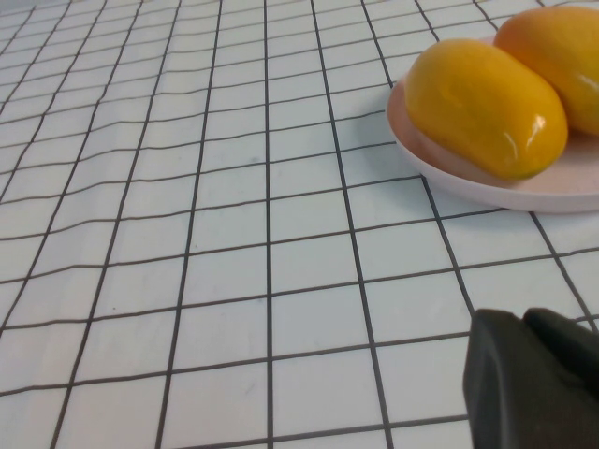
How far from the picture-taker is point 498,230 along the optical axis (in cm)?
29.8

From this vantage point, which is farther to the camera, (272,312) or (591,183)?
(591,183)

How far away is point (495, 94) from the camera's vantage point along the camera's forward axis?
0.296 meters

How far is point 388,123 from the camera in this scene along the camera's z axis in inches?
13.69

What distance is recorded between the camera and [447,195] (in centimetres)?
32.4

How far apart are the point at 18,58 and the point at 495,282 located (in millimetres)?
527

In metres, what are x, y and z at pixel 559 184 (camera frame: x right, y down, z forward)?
(0.145, -0.026, 0.313)

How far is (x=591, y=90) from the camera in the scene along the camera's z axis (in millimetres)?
303

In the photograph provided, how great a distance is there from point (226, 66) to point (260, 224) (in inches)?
8.37

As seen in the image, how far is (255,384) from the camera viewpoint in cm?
25.3

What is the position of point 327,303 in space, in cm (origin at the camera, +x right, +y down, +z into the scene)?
(1.6, 3.6, 28.0)

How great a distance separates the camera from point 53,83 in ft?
1.701

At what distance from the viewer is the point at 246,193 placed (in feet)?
1.168

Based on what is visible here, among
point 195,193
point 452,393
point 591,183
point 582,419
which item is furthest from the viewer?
point 195,193

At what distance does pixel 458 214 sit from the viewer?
1.022 ft

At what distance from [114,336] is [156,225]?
3.22 inches

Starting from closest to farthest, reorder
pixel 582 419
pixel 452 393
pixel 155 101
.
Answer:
pixel 582 419, pixel 452 393, pixel 155 101

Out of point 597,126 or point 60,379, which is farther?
point 597,126

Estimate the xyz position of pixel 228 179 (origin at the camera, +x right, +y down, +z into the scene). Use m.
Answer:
(-0.044, -0.035, 0.370)

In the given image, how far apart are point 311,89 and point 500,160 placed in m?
0.189

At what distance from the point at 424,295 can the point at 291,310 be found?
0.214 feet

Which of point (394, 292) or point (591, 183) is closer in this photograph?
point (394, 292)

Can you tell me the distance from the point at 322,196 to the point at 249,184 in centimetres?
5.1
